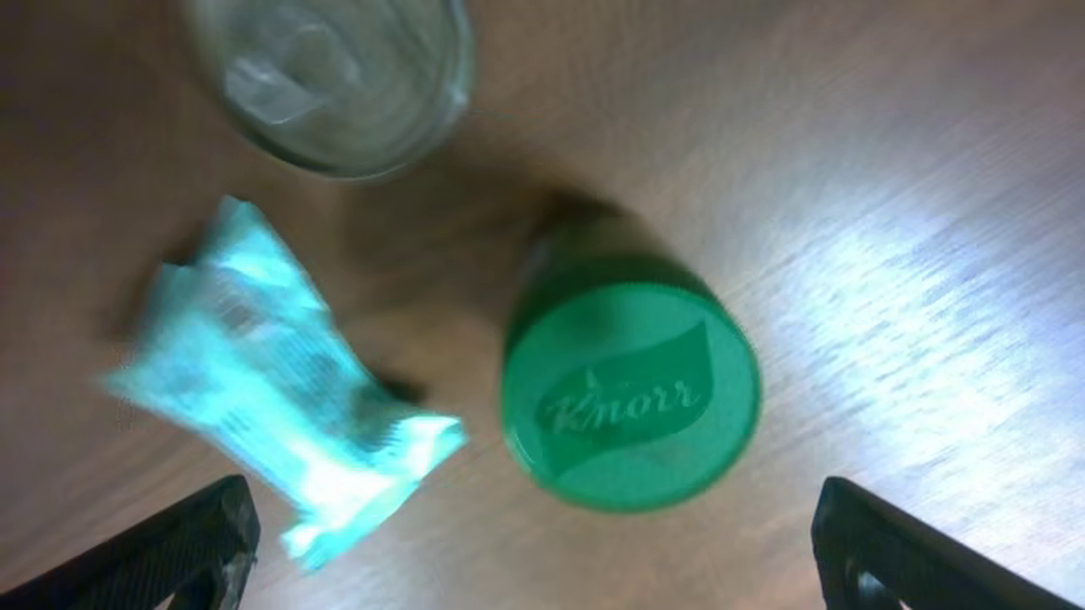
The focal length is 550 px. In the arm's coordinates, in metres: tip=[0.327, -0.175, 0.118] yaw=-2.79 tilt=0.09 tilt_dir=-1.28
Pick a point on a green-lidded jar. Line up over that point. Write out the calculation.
Green-lidded jar: at (631, 387)
Where the gripper would land: (537, 385)
Offset right in the picture ≈ 0.023 m
Offset up in the picture ≈ -0.001 m
Picture right, in the arm's axes = (cos(yaw), sin(yaw)) = (cos(-2.79), sin(-2.79)) = (-0.939, -0.344)
Picture up, in the arm's axes = (-sin(yaw), cos(yaw)) = (0.344, -0.939)
Move = offset right × picture right + offset up × picture up = 0.023 × (-0.939, -0.344) + (-0.001) × (0.344, -0.939) = (-0.022, -0.007) m
New position = tip + move = (0.327, -0.175) + (-0.022, -0.007) = (0.305, -0.182) m
Length of the move = √((-0.022)² + (-0.007)²) = 0.023 m
Already lined up (within 0.02 m)? 0.023 ≥ 0.02, so no
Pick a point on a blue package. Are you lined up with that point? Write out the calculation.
Blue package: at (246, 370)
Where the gripper would land: (537, 385)
Offset right in the picture ≈ -0.099 m
Offset up in the picture ≈ -0.021 m (as if seen from straight overhead; perspective puts the point's pixel above the landing spot)
Picture right, in the arm's axes = (cos(yaw), sin(yaw)) = (cos(-2.79), sin(-2.79)) = (-0.939, -0.344)
Picture up, in the arm's axes = (-sin(yaw), cos(yaw)) = (0.344, -0.939)
Move = offset right × picture right + offset up × picture up = -0.099 × (-0.939, -0.344) + (-0.021) × (0.344, -0.939) = (0.086, 0.054) m
New position = tip + move = (0.327, -0.175) + (0.086, 0.054) = (0.413, -0.121) m
Length of the move = √(0.086² + 0.054²) = 0.102 m
Lined up (within 0.02 m)? 0.102 ≥ 0.02, so no
